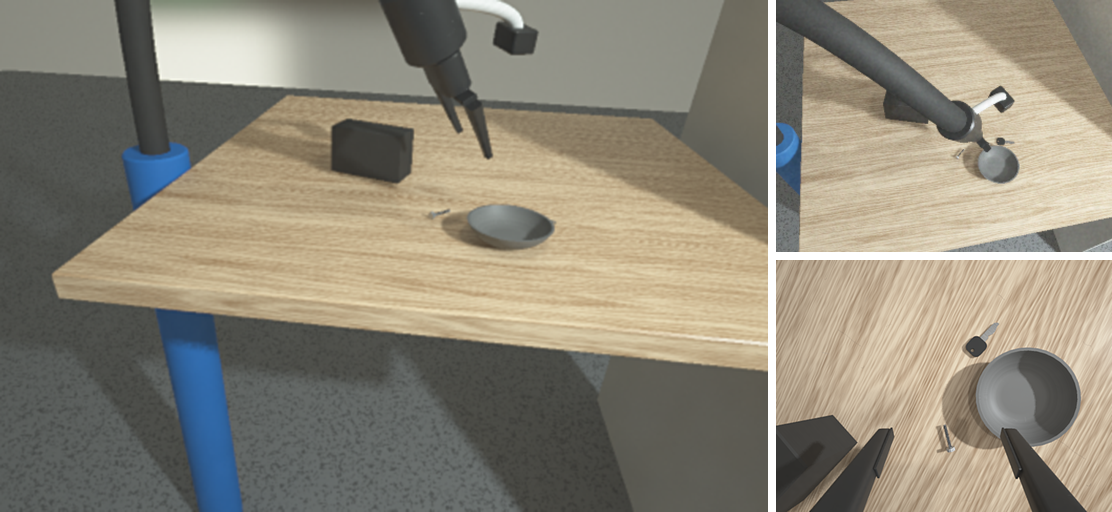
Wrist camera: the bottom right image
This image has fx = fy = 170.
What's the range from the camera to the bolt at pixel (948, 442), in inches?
Approx. 7.3 in.
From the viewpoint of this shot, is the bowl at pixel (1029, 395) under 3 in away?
Nope.
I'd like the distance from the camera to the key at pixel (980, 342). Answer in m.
Approx. 0.186 m.
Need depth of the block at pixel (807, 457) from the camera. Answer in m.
Approx. 0.146 m.
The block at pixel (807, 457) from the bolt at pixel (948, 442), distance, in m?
Approx. 0.132 m.
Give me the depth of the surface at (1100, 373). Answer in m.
Approx. 0.172 m.
